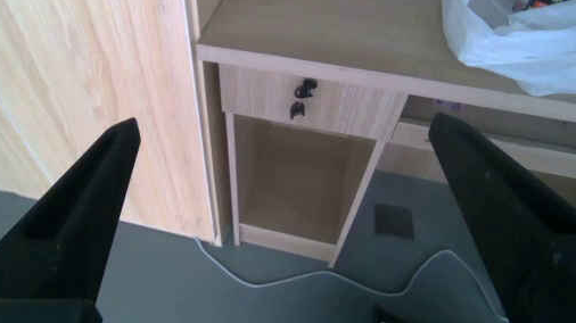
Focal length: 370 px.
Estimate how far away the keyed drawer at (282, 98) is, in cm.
58.4
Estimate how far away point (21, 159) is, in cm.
96.6
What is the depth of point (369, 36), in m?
0.564
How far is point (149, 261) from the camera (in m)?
1.059
